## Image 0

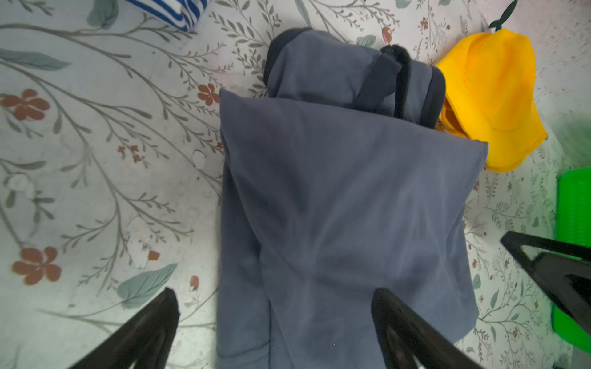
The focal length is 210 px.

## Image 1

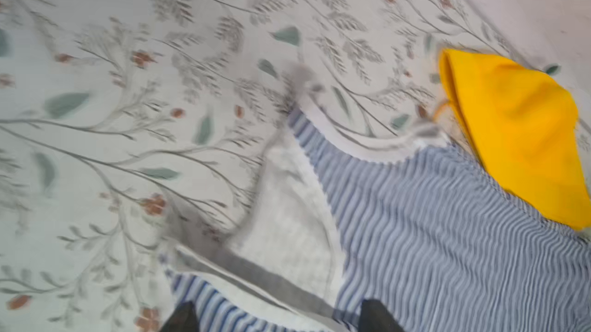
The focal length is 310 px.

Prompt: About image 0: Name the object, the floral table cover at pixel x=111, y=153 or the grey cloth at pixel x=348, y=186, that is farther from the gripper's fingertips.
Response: the floral table cover

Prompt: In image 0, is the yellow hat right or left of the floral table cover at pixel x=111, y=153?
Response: right

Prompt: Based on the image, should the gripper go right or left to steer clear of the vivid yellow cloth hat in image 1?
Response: left

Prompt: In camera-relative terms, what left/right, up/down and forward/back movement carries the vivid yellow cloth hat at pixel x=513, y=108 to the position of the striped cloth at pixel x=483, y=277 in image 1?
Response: 0.053 meters to the left, 0.184 meters down, 0.023 meters back

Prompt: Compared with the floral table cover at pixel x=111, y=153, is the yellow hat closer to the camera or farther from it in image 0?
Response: farther

